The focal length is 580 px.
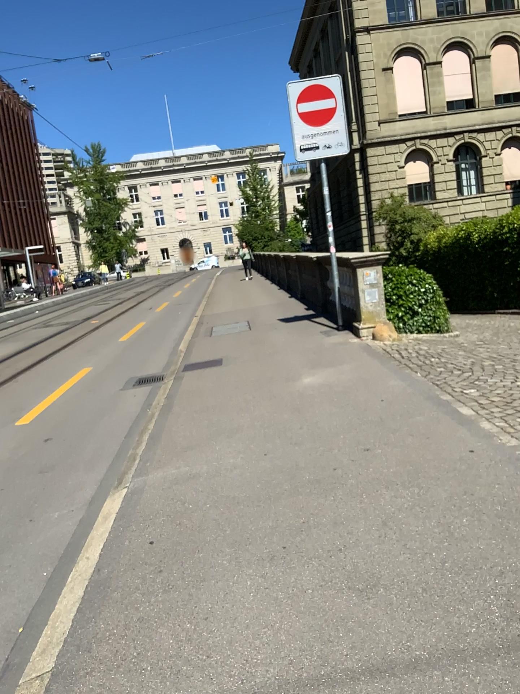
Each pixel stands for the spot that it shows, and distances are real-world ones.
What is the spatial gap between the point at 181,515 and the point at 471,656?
1755 mm

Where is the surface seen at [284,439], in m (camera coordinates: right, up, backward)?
(0.17, -0.67, -4.15)

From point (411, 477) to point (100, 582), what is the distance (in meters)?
1.71

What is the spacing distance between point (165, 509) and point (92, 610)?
87cm

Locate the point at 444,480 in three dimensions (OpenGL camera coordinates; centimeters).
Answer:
(99, -73, -313)

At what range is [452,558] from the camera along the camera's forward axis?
2.43 m

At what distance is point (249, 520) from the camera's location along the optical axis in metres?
3.06

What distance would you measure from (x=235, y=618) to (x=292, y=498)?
1024 mm

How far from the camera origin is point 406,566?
242 centimetres

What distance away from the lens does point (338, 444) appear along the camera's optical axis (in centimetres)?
389

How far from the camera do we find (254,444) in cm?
412

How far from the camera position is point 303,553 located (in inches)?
104

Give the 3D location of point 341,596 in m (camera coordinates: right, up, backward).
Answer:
(0.32, -0.99, -2.29)

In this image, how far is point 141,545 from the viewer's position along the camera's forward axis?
2975 mm

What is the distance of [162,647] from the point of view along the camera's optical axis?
2.17 metres

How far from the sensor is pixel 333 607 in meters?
2.23
